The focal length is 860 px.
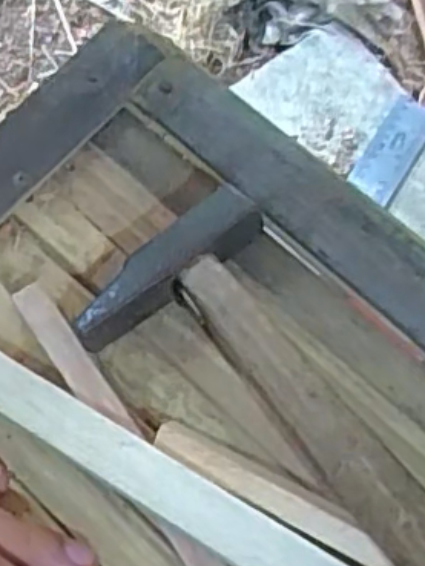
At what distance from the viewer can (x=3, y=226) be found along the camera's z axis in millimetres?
293

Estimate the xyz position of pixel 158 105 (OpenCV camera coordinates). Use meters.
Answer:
(-0.019, -0.061, 0.301)

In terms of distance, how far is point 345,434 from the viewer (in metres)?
0.243

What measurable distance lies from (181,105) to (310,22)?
46.5cm

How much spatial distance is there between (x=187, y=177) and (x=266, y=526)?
0.404ft

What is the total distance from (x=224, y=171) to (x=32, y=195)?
6.7 cm

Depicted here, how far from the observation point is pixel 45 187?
29.9cm

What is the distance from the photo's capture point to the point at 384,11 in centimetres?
74.0

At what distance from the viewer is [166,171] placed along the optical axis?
11.89 inches

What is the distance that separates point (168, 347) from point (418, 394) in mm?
80

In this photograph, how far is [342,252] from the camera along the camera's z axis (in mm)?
280

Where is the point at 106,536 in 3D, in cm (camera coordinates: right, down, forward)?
(-3.3, 7.9, 26.4)

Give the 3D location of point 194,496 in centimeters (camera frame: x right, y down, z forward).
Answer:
(-0.5, 6.2, 24.6)

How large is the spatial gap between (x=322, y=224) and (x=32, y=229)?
98 millimetres

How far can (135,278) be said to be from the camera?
27.1cm

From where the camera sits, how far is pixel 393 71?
2.334 ft

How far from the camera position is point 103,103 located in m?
0.302

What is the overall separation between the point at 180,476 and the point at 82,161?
11.7 cm
